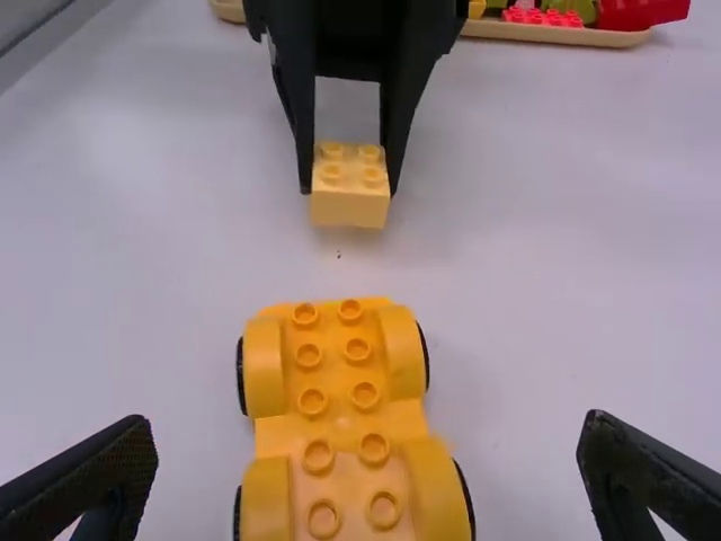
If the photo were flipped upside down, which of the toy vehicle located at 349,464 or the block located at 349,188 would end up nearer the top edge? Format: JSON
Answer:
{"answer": "the toy vehicle"}
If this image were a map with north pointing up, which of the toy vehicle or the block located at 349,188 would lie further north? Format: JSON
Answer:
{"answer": "the block"}
